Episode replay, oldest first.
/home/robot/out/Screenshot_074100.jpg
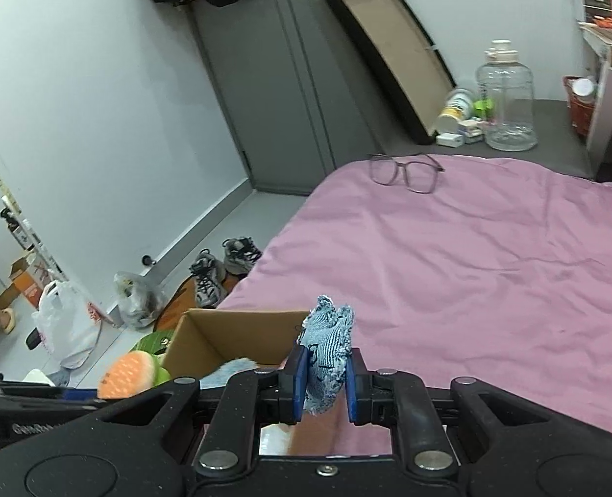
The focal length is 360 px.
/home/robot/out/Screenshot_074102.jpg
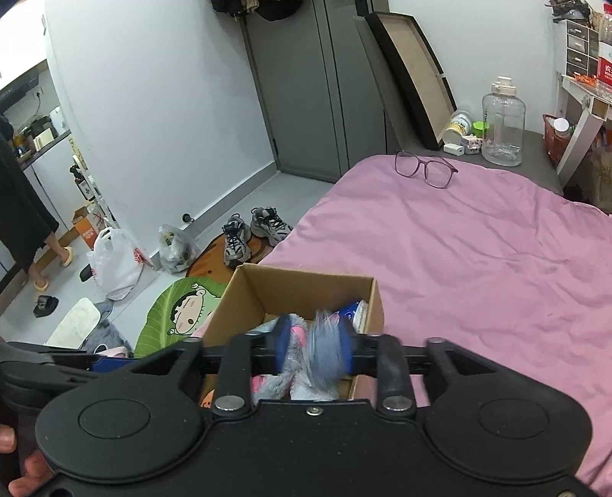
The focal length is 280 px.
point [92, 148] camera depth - 83 cm
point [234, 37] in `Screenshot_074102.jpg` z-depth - 111 cm
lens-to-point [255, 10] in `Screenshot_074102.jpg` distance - 87 cm
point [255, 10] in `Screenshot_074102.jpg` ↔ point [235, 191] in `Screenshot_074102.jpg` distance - 95 cm
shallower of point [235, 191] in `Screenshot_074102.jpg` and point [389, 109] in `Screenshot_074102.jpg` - Point [389, 109] in `Screenshot_074102.jpg`
